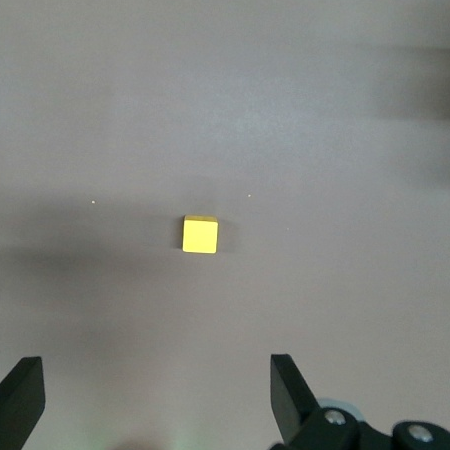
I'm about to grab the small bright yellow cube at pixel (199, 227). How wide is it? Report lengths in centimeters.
4.9 cm
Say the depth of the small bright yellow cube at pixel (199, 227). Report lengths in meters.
0.563 m
